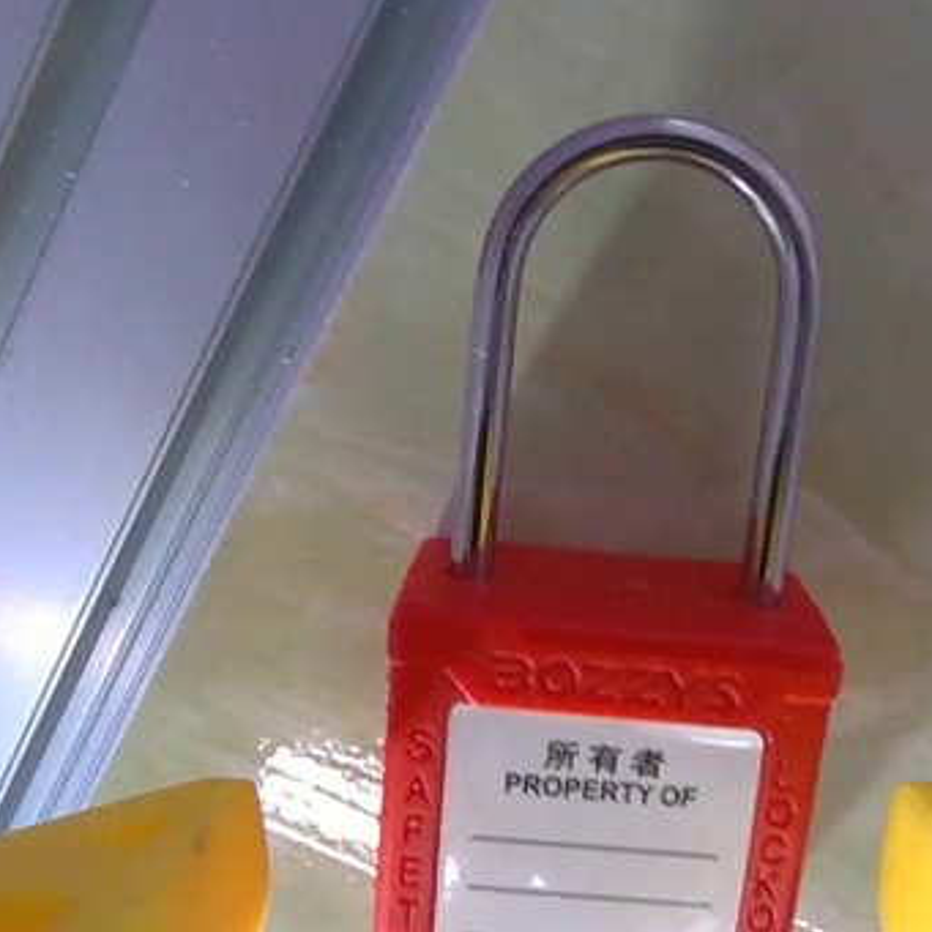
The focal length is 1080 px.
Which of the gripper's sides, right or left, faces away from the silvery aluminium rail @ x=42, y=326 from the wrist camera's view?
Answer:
right
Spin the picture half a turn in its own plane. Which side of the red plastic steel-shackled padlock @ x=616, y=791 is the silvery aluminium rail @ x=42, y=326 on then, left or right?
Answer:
right
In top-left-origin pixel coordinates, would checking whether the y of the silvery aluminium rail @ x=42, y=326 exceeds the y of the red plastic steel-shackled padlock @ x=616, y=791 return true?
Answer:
no
